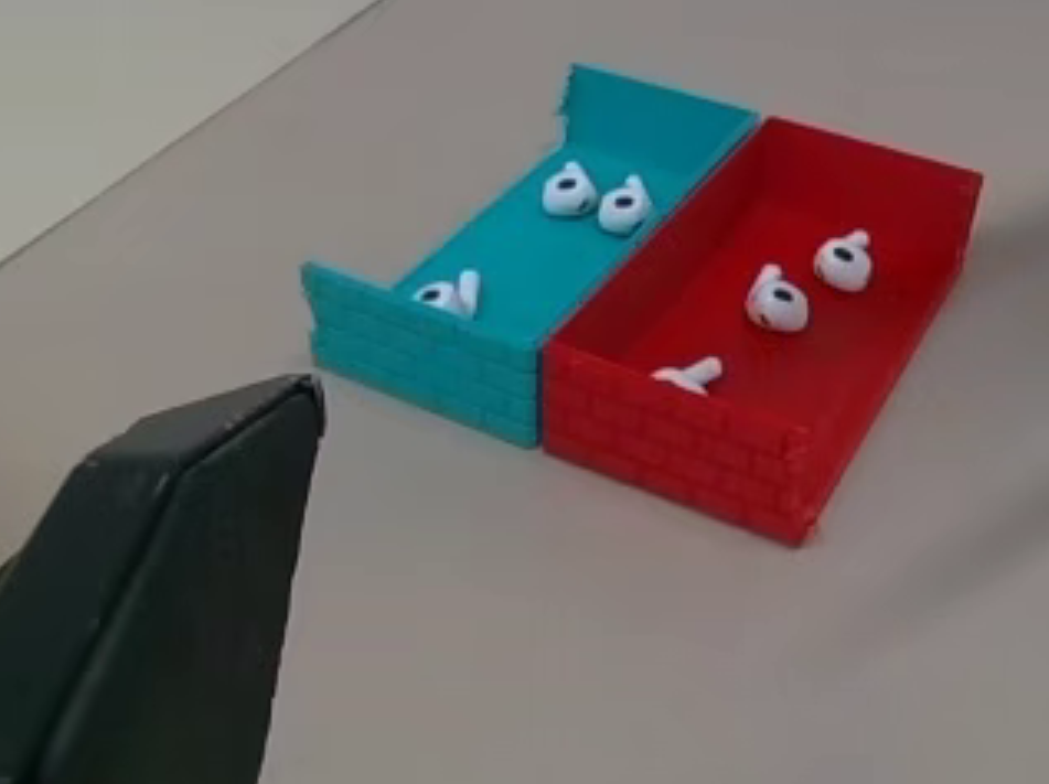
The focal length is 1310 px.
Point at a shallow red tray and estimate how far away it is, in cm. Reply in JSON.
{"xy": [756, 454], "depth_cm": 29.9}
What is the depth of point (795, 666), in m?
0.275
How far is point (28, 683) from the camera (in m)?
0.062
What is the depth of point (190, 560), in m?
0.073
